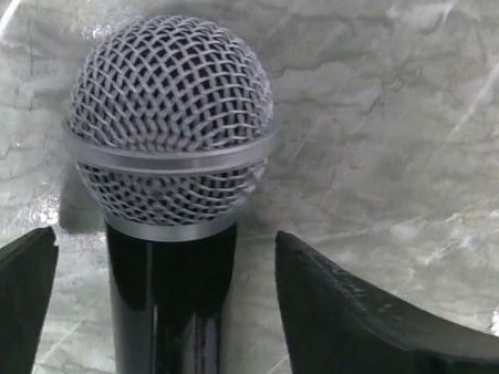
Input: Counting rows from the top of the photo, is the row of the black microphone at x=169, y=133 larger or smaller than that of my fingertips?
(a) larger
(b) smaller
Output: b
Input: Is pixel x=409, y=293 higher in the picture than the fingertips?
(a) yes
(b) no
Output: b
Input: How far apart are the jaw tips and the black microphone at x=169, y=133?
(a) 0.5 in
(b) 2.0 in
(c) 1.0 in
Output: b
